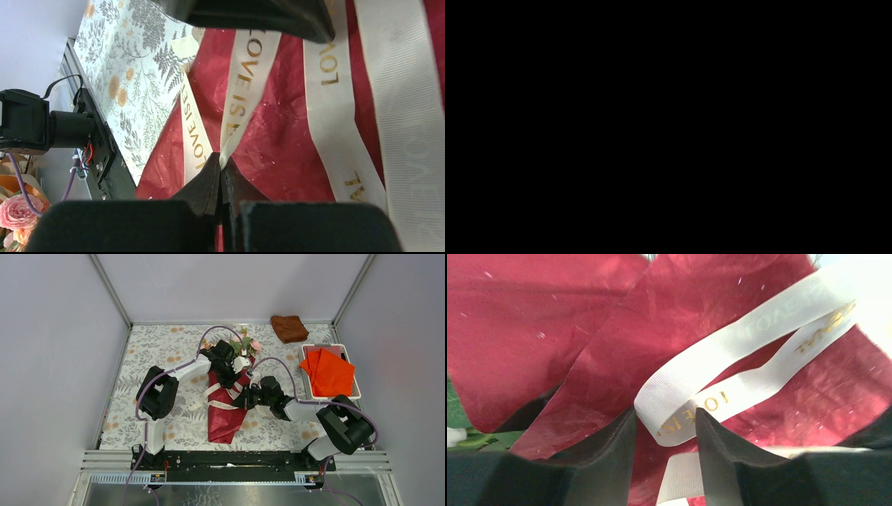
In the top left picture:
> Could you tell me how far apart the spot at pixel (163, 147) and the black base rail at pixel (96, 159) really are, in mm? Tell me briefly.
Roughly 241 mm in a straight line.
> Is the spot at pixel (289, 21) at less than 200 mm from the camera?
Yes
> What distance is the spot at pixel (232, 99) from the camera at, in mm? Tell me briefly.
Roughly 157 mm from the viewpoint.
